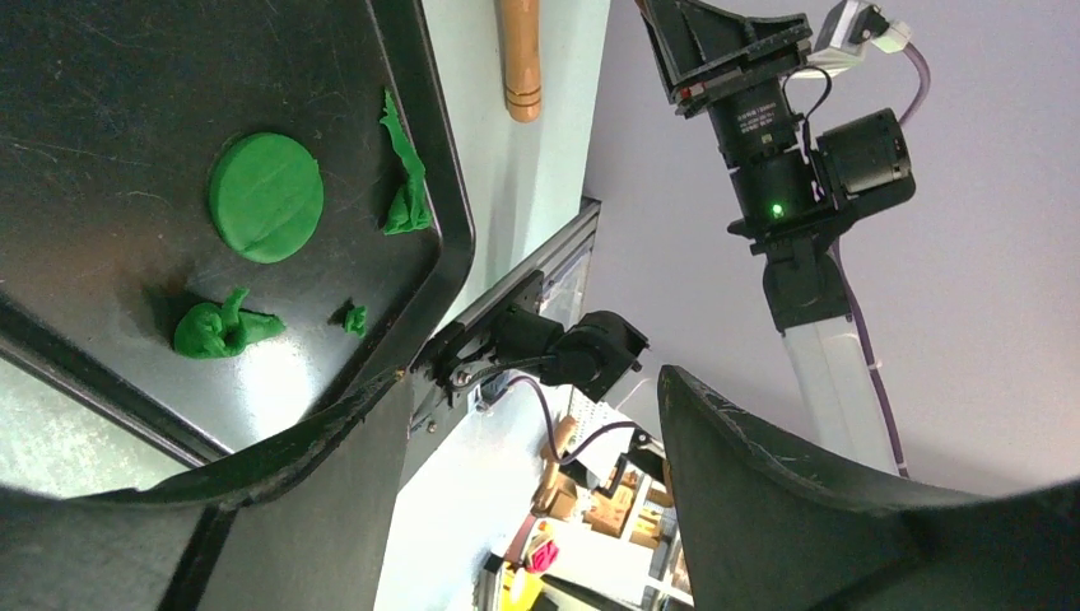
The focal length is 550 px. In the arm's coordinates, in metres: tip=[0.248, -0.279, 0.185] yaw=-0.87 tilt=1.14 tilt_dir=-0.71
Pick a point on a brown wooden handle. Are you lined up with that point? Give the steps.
Brown wooden handle: at (522, 56)
Going straight down, the gripper lands at: (109, 220)
Gap right in the picture ≈ 0.302 m
Gap up in the picture ≈ -0.025 m, ignoring height (the point only appears above the landing spot because of the viewpoint)
Picture right, in the arm's axes = (cos(yaw), sin(yaw)) = (cos(-0.87), sin(-0.87)) = (0.645, -0.764)
Picture up, in the arm's axes = (-sin(yaw), cos(yaw)) = (0.764, 0.645)
Move = gap right * picture right + gap up * picture up = 0.302 * (0.645, -0.764) + (-0.025) * (0.764, 0.645) = (0.176, -0.247) m
Goal = tip + move = (0.248, -0.279) + (0.176, -0.247) = (0.424, -0.526) m
Length of the move = sqrt(0.176^2 + (-0.247)^2) = 0.303 m
Lined up (within 0.02 m)? 0.303 >= 0.02, so no
